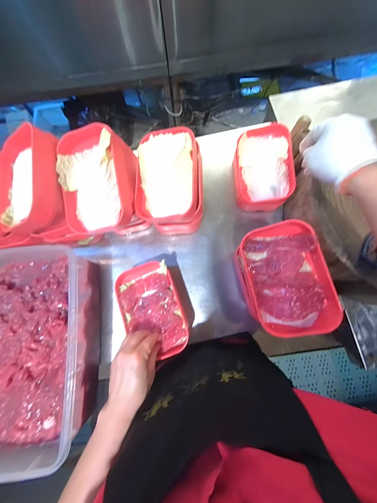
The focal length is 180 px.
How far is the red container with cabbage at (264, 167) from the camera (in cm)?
46.8
